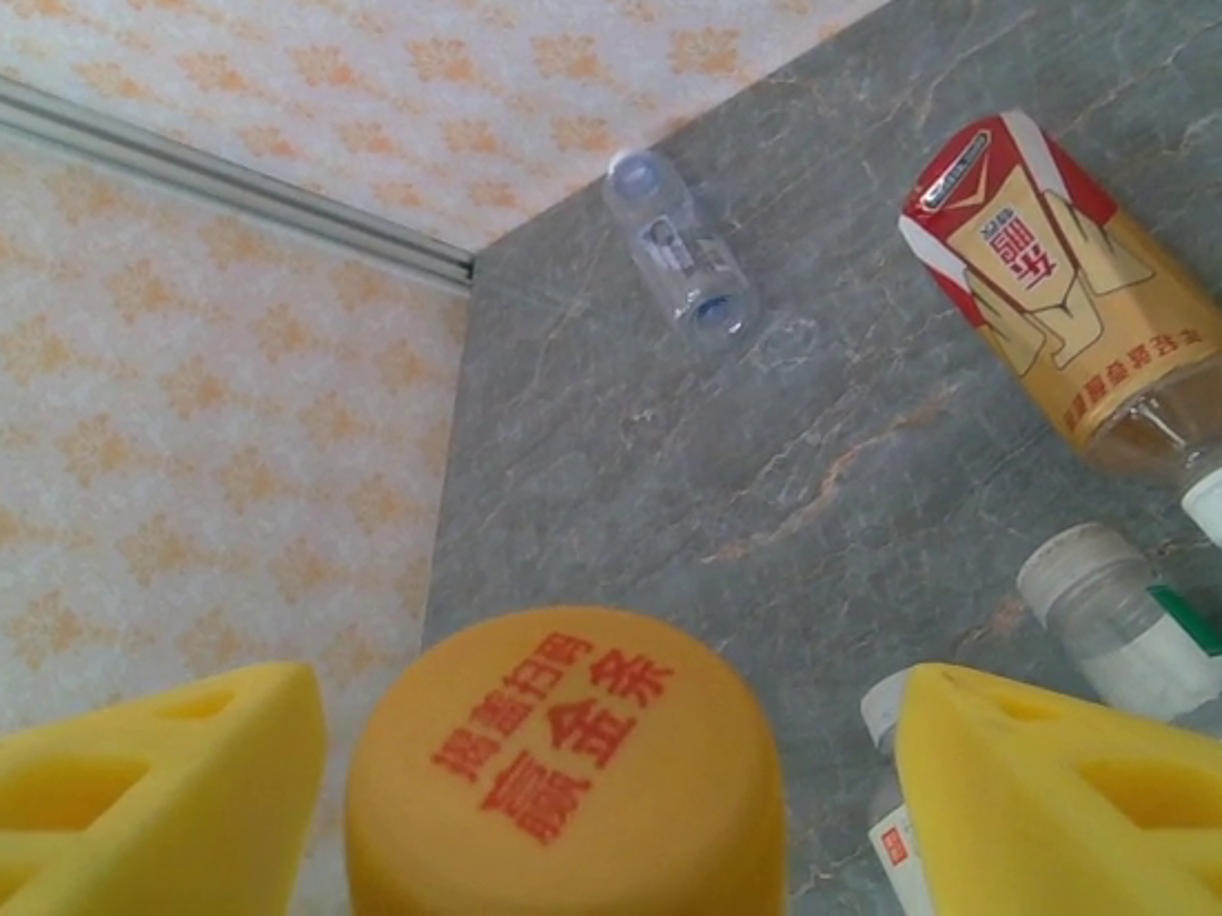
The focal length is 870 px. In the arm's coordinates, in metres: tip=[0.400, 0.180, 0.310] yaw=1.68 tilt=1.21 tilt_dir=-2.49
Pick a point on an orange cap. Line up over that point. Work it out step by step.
Orange cap: pixel (566, 748)
Where the gripper would land: right of the picture
Gap right in the picture: about 0.022 m, after correcting for the viewing angle (in raw pixels, the point is left of the landing spot)
Gap up in the picture: about -0.006 m
Picture right, in the arm's axes = (cos(yaw), sin(yaw)) = (cos(1.68), sin(1.68)) = (-0.109, 0.994)
Picture up, in the arm's axes = (-sin(yaw), cos(yaw)) = (-0.994, -0.109)
Move = gap right * picture right + gap up * picture up = 0.022 * (-0.109, 0.994) + (-0.006) * (-0.994, -0.109) = (0.004, 0.023) m
New position = tip + move = (0.400, 0.180) + (0.004, 0.023) = (0.404, 0.203) m
Distance to move = sqrt(0.004^2 + 0.023^2) = 0.023 m
Already lined up (within 0.02 m)? 0.023 >= 0.02, so no
